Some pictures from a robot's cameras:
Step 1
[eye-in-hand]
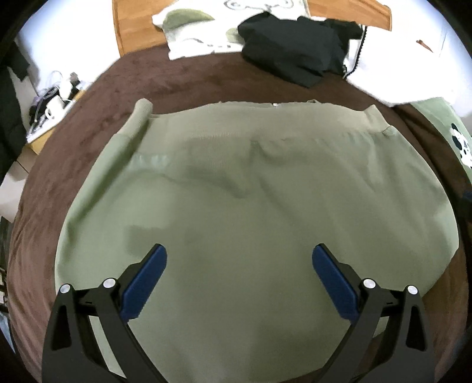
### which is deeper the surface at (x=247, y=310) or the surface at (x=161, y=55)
the surface at (x=161, y=55)

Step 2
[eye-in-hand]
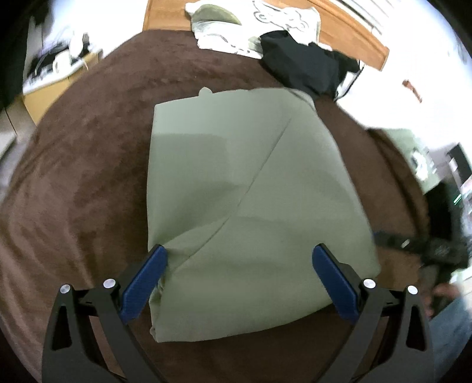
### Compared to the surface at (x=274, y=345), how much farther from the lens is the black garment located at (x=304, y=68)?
28.1 centimeters

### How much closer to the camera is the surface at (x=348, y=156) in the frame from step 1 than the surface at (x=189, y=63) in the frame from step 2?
16.4 centimeters

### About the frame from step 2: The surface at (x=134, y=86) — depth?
26.9 centimeters

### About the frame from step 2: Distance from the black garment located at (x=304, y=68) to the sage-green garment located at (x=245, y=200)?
51.3 centimeters

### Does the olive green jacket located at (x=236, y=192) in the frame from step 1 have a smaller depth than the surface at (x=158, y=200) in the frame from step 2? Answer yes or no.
no

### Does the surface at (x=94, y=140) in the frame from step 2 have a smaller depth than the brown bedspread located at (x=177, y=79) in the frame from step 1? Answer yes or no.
yes

